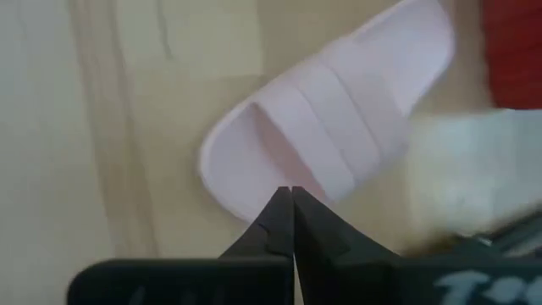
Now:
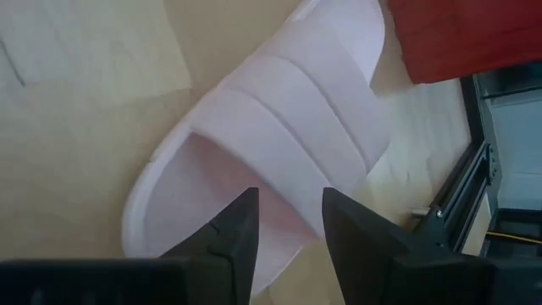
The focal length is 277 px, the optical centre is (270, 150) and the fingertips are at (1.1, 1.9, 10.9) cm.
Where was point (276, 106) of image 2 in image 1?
[312, 100]
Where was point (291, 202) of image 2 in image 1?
[311, 169]
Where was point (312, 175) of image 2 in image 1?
[331, 155]
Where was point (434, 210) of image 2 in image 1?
[478, 236]
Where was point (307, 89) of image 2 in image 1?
[338, 92]
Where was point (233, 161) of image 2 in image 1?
[279, 131]
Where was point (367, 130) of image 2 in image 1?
[387, 131]
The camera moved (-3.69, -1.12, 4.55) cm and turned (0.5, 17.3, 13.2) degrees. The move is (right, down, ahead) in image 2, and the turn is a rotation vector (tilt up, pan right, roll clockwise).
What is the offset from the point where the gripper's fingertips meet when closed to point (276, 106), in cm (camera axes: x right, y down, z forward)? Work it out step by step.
In image 1: (312, 100)
Lens distortion: small
Corrected for the turn = (312, 100) rotated by (-0.5, -17.3, -13.2) degrees = (216, 104)
Parallax in x = 216 - 276 = -60 px
Pixels from centre = 216 - 270 = -54 px
Depth = (focal length · move right - pixels from centre · move ahead) / parallax = (277 · (-3.69) - (-54) · 4.55) / (-60) = (-1022.13 - (-245.7)) / (-60) = -776.43 / (-60) = 12.9 cm
Right of the camera = (x - centre x) · depth / focal length = (276 - 270) · 12.9 / 277 = 0.3 cm
Down from the camera = (y - centre y) · depth / focal length = (106 - 150) · 12.9 / 277 = -2.0 cm
From the fingertips = (right, down, depth) - fingertips = (0.3, -2.0, 12.9) - (1.1, 1.9, 10.9) = (-0.8, -3.9, 2.0) cm
If I closed now, would that point be between the fingertips? no
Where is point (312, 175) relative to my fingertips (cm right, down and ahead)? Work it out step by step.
In image 1: (331, 155)
Lens distortion: small
Corrected for the turn = (331, 155) rotated by (-0.5, -17.3, -13.2) degrees = (247, 153)
Parallax in x = 247 - 312 = -65 px
Pixels from centre = 247 - 270 = -23 px
Depth = (focal length · move right - pixels from centre · move ahead) / parallax = (277 · (-3.69) - (-23) · 4.55) / (-65) = (-1022.13 - (-104.65)) / (-65) = -917.48 / (-65) = 14.1 cm
Right of the camera = (x - centre x) · depth / focal length = (312 - 270) · 14.1 / 277 = 2.1 cm
Down from the camera = (y - centre y) · depth / focal length = (175 - 150) · 14.1 / 277 = 1.3 cm
From the fingertips = (right, down, depth) - fingertips = (2.1, 1.3, 14.1) - (1.1, 1.9, 10.9) = (1.0, -0.6, 3.2) cm
If I closed now, would that point be between the fingertips? no
